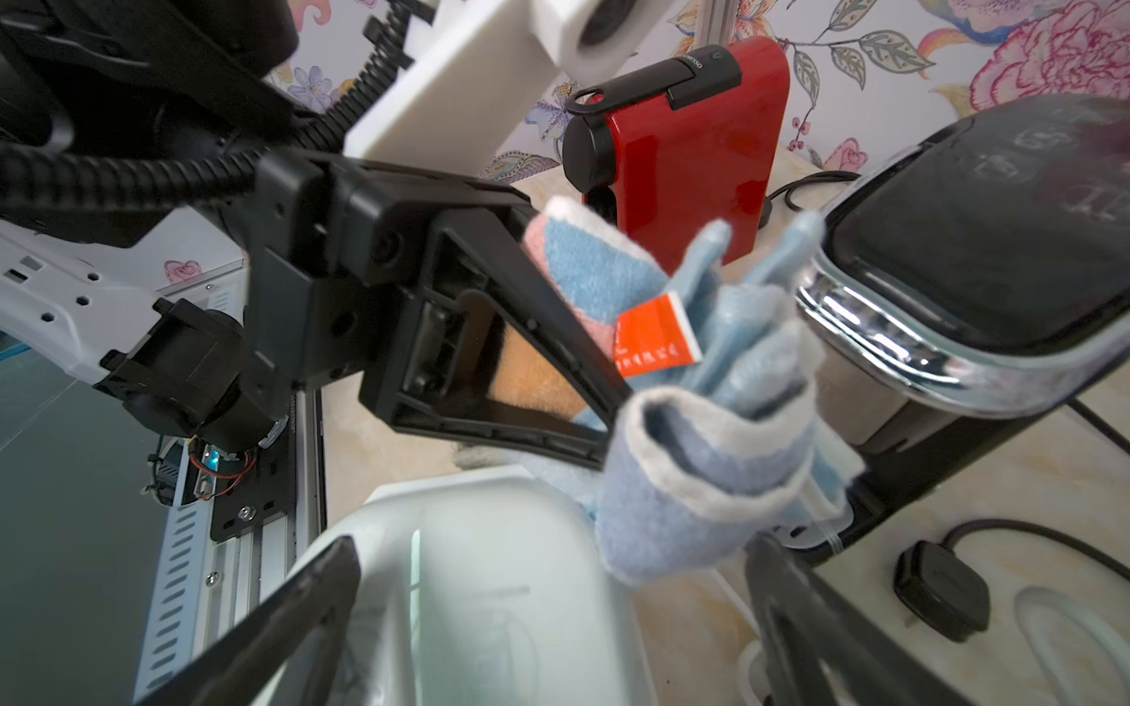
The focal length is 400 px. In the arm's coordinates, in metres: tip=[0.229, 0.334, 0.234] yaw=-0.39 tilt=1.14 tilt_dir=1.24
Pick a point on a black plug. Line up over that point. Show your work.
Black plug: pixel (939, 586)
Spot straight below the gripper: (554, 563)
Error right in the image ≈ 0.209 m
Error up in the image ≈ 0.021 m (measured parallel to the ground, though from here the point appears below the landing spot)
Image right, in the arm's axes = (cos(yaw), sin(yaw)) = (cos(-0.39), sin(-0.39)) = (0.925, -0.380)
Image up, in the arm's axes = (-sin(yaw), cos(yaw)) = (0.380, 0.925)
Move = error right * image right + error up * image up = 0.209 * (0.925, -0.380) + 0.021 * (0.380, 0.925) = (0.201, -0.060) m
Goal = tip + move = (0.229, 0.334) + (0.201, -0.060) = (0.430, 0.274) m
Distance to move = sqrt(0.201^2 + (-0.060)^2) = 0.210 m
Lined up to begin with (within 0.02 m)? 0.210 >= 0.02, so no
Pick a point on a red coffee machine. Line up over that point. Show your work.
Red coffee machine: pixel (672, 133)
Spot straight below the gripper: (554, 563)
Error right in the image ≈ 0.089 m
Error up in the image ≈ 0.312 m
Image right, in the arm's axes = (cos(yaw), sin(yaw)) = (cos(-0.39), sin(-0.39)) = (0.925, -0.380)
Image up, in the arm's axes = (-sin(yaw), cos(yaw)) = (0.380, 0.925)
Move = error right * image right + error up * image up = 0.089 * (0.925, -0.380) + 0.312 * (0.380, 0.925) = (0.201, 0.255) m
Goal = tip + move = (0.229, 0.334) + (0.201, 0.255) = (0.430, 0.589) m
Distance to move = sqrt(0.201^2 + 0.255^2) = 0.325 m
Lined up to begin with (within 0.02 m)? 0.325 >= 0.02, so no
